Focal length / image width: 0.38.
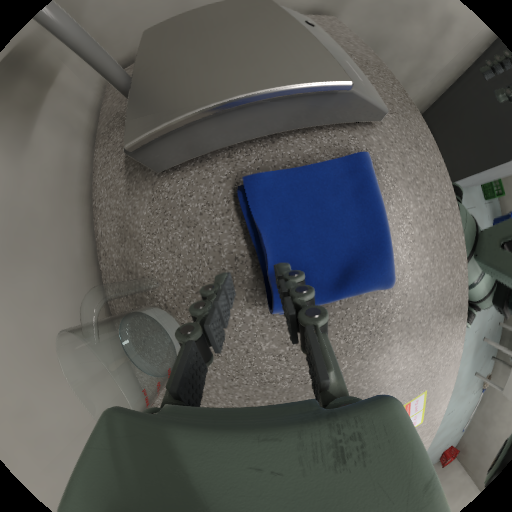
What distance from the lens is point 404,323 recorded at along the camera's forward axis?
215mm

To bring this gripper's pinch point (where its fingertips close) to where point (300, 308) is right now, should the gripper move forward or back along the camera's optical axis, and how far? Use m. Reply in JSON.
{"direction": "back", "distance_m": 0.049}

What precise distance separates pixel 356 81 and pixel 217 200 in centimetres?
23.2

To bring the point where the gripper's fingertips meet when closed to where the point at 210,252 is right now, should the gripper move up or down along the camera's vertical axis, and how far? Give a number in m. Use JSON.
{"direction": "up", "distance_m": 0.031}

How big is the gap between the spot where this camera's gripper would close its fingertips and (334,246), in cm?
11.1

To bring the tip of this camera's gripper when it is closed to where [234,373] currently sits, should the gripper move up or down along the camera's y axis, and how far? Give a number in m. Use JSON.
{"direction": "down", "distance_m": 0.139}

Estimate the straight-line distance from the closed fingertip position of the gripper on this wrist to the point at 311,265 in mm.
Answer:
88

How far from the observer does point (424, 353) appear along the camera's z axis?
21.0cm

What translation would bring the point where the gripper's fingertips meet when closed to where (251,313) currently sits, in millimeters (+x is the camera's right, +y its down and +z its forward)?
(-4, 45, 90)

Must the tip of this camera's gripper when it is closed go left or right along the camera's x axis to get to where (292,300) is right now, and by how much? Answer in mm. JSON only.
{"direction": "right", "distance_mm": 22}

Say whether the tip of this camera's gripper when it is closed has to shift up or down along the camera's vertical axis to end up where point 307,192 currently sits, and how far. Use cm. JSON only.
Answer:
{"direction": "up", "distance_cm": 9.7}

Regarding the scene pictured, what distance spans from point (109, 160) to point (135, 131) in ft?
0.653

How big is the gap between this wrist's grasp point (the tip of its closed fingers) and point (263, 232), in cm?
7.9

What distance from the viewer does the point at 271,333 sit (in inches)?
9.27

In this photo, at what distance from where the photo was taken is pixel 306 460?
2.1 centimetres

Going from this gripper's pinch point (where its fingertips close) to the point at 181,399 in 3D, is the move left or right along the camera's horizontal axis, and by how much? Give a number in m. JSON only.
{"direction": "left", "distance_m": 0.027}

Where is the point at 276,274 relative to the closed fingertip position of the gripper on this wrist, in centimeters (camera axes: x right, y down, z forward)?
(1.7, -1.2, 0.2)

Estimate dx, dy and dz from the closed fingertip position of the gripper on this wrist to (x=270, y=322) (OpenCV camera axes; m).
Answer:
(0.020, 0.056, 0.088)

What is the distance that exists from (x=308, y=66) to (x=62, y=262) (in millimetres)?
386

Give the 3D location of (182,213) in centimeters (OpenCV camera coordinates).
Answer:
(-9.7, -5.6, 24.3)
